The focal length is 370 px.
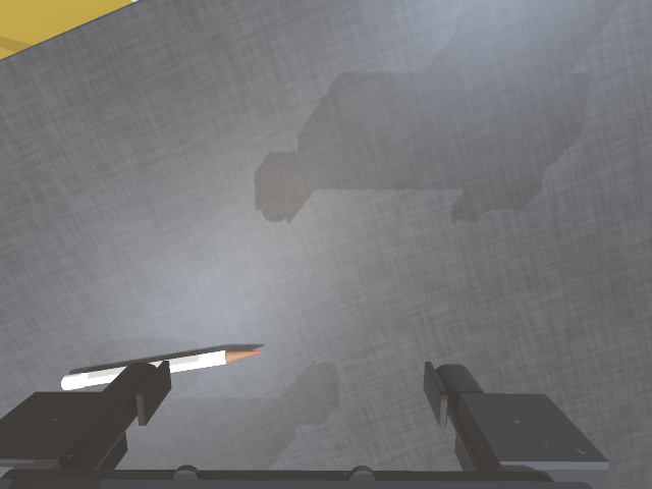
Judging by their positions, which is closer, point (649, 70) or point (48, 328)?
point (649, 70)

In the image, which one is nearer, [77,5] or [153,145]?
[153,145]

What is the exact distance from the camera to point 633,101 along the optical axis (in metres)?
0.196

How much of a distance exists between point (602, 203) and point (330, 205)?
152 mm

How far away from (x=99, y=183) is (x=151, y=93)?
5.8 cm

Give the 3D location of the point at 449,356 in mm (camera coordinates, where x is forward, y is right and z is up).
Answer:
(229, 76, -69)

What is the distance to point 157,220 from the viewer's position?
21.1 cm

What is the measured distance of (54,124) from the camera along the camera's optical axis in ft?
0.653

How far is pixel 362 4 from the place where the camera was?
18.6 centimetres

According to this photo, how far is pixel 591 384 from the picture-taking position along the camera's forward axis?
234mm

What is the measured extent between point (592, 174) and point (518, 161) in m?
0.042

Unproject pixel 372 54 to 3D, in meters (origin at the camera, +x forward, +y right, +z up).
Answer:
(0.191, 0.024, 0.098)

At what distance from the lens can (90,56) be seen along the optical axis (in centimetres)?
19.1

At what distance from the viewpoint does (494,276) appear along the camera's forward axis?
21.8 centimetres

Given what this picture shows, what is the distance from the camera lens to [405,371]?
232 millimetres

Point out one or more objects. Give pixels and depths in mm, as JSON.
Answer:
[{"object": "pencil", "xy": [174, 363], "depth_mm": 223}]

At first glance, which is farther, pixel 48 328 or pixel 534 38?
pixel 48 328

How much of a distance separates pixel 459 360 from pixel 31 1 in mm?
880
